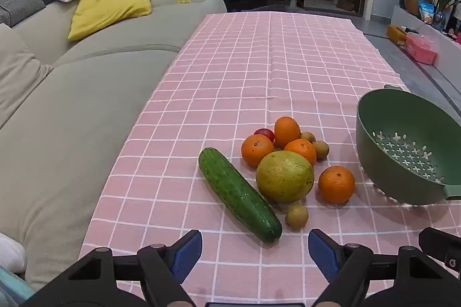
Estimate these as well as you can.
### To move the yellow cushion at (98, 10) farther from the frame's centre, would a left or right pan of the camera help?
right

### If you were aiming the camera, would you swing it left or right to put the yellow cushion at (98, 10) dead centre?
left

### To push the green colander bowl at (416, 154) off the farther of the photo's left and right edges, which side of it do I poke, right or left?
right

